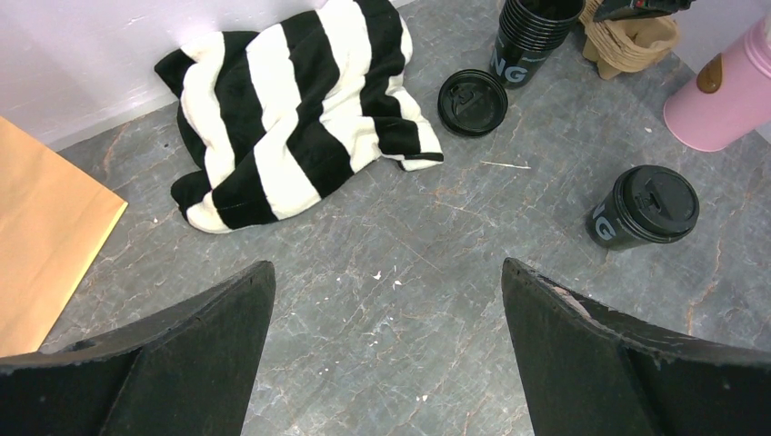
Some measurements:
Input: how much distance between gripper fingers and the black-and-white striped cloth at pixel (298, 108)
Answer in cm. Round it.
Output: 36
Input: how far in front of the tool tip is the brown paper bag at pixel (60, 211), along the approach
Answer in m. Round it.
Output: 0.17
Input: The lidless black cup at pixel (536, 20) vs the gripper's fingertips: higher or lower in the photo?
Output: higher
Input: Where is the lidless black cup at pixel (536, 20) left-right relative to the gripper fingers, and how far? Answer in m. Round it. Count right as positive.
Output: 0.17
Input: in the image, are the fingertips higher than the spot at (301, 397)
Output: yes
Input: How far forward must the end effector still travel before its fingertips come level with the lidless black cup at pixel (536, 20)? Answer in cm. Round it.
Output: 38
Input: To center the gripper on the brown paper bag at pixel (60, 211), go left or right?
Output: left
